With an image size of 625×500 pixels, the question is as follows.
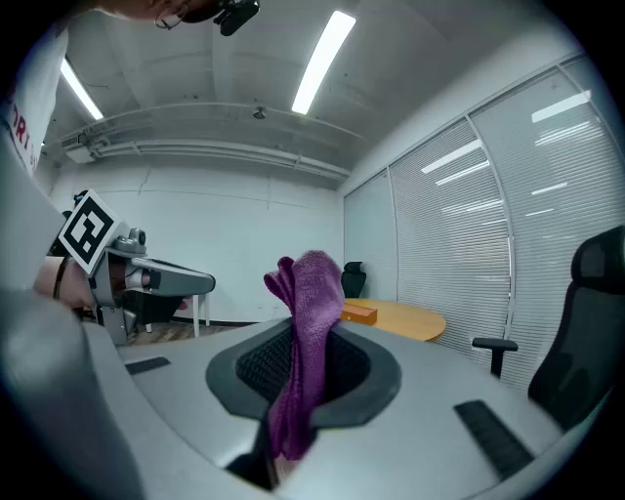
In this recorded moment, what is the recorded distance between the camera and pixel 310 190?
2852 mm

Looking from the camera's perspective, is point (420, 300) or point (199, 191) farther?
point (199, 191)

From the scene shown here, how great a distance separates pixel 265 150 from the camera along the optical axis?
2.059 metres

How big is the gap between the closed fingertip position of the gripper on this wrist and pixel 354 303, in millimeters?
1384

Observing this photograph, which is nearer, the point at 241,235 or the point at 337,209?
the point at 241,235

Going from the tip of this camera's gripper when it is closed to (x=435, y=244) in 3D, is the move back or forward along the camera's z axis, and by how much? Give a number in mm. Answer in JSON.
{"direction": "forward", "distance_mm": 1057}

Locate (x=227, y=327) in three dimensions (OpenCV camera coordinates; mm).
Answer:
(-1386, 1348, 2078)

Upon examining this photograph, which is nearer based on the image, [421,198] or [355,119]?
[421,198]

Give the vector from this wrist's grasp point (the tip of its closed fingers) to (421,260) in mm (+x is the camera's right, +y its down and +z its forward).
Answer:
(1128, 88, 1186)

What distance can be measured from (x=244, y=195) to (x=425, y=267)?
2825 mm

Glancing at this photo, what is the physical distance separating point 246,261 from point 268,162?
5.640 feet

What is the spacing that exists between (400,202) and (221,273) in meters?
2.812

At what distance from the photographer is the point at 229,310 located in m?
2.191

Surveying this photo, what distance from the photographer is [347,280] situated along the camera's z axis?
2204 millimetres

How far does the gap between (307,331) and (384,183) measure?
7.327ft

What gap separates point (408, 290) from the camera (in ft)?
4.550

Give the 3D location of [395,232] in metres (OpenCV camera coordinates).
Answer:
(1.024, -0.164, 1.652)

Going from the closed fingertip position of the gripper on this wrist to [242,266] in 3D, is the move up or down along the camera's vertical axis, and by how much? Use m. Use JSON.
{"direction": "down", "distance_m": 0.277}

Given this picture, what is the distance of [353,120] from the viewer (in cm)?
213.5

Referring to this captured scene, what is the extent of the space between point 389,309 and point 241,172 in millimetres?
3039

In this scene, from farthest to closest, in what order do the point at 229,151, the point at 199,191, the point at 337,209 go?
the point at 337,209
the point at 199,191
the point at 229,151

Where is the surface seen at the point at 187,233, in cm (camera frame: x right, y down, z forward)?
(-206.5, -21.0, 206.5)

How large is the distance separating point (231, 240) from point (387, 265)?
237.8 centimetres

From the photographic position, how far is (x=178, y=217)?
2.013 metres

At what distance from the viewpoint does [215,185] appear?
7.439 ft

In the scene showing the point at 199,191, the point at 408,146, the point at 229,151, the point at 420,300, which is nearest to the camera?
the point at 420,300

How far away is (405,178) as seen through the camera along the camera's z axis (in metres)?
1.496
